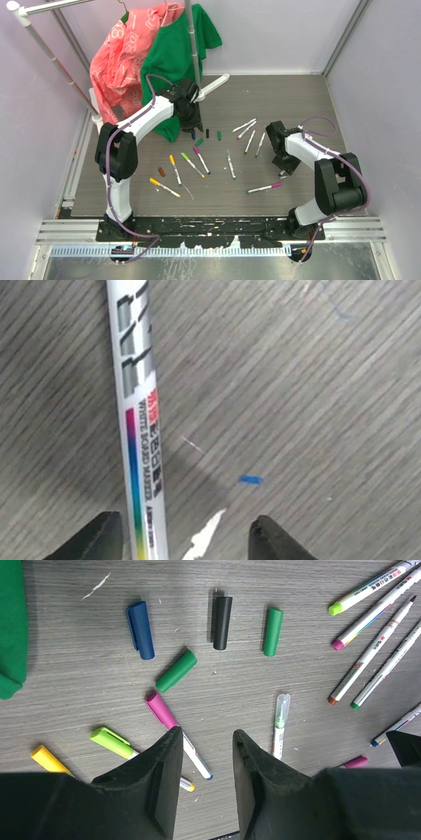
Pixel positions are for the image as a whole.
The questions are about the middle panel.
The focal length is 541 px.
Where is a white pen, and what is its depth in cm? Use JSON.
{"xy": [135, 380], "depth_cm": 13.6}
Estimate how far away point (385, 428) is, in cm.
17.0
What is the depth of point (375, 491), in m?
0.179
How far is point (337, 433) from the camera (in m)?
0.167
